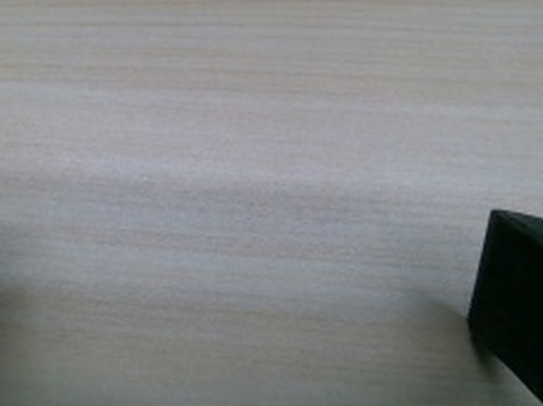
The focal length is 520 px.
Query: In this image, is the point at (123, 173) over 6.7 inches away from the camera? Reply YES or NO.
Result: NO
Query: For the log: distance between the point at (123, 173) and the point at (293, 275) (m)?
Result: 0.042 meters
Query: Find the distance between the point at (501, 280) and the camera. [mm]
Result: 88 millimeters
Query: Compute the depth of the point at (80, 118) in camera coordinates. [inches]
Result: 4.5 inches
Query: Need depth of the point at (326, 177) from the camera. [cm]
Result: 11.6 centimeters
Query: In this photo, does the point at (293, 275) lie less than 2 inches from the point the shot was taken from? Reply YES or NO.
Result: NO
